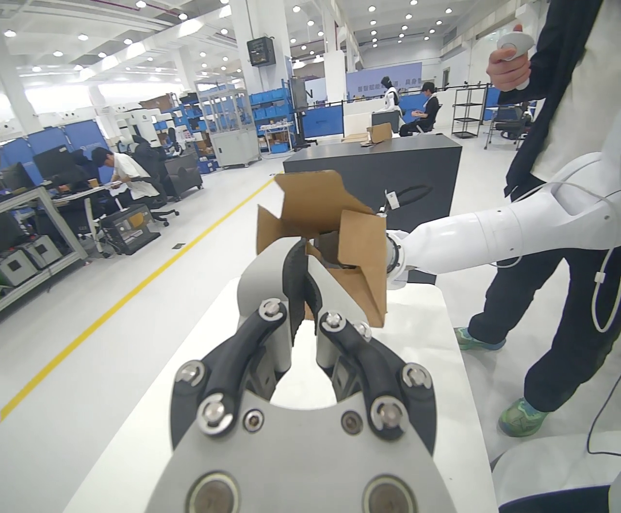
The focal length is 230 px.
Input: From the camera, how far is point (517, 132)?
[A] 2.46 m
[B] 4.19 m
[C] 7.16 m
Output: [B]
Input: How far is point (552, 163) from me, looking through this camera?
[A] 0.47 m
[B] 0.29 m
[C] 0.18 m
Output: [A]
Input: Looking from the camera, how much further away is point (416, 39) than point (130, 136)?
[A] 1.91 m
[B] 0.94 m
Output: [A]
Input: Work out how far point (227, 203) is from the camera's viewpoint.
[A] 1.84 m
[B] 3.50 m
[C] 6.65 m
[D] 0.97 m
Output: [B]
Input: how far away is point (227, 203) from point (517, 132)
[A] 2.86 m
[B] 5.62 m
Output: [B]
Input: Camera-to-point (117, 335) range?
[A] 1.50 m
[B] 0.71 m
Output: [A]
Input: Is the camera more than 0.03 m away from point (247, 399)?
[A] Yes
[B] No
Output: [A]
Input: How distant is point (247, 399) from point (130, 136)?
[A] 8.14 m
[B] 2.69 m
[C] 4.68 m
Output: [C]
